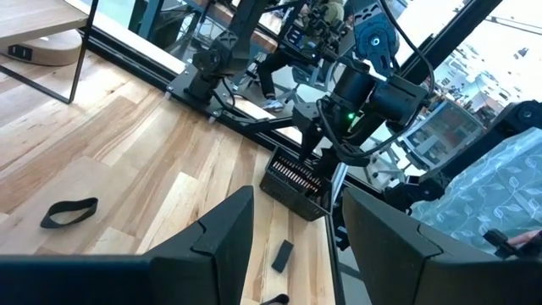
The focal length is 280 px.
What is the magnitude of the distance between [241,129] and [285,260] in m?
0.326

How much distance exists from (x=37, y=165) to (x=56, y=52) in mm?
238

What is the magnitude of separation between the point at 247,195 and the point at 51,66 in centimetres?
56.1

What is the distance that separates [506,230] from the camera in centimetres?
161.4

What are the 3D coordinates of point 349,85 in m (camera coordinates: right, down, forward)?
(0.126, -0.115, 0.450)

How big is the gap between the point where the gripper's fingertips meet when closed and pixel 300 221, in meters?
0.455

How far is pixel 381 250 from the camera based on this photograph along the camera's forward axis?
76 millimetres

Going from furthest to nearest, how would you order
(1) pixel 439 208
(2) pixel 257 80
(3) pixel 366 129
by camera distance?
(2) pixel 257 80, (1) pixel 439 208, (3) pixel 366 129

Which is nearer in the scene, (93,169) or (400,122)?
(93,169)

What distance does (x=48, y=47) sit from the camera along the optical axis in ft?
1.493

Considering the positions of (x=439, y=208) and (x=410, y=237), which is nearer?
(x=410, y=237)

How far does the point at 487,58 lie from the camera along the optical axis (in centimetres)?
361.5

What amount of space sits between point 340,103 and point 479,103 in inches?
158.98

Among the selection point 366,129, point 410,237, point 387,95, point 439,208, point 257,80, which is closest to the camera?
point 410,237

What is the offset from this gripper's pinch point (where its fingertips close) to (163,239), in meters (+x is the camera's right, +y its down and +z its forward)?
(-0.157, 0.094, 0.255)

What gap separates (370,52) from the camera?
41.3cm

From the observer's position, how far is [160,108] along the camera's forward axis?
0.561 meters

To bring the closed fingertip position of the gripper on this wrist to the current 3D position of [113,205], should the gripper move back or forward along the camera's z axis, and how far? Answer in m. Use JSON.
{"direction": "forward", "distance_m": 0.251}

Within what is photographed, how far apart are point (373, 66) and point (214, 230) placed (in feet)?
1.360

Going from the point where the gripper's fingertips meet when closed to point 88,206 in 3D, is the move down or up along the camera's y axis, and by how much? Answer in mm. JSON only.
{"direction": "down", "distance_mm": 44}

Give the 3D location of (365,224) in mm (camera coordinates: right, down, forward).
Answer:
(29, 22, 85)

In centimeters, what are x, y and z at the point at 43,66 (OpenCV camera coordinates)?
(-39.2, -15.1, 46.4)

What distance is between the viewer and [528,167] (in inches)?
62.95

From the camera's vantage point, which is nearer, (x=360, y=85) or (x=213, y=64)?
(x=360, y=85)

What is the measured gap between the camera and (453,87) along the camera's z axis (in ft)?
12.178

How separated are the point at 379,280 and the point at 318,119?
40.6 cm

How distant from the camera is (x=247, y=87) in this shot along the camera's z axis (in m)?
2.980
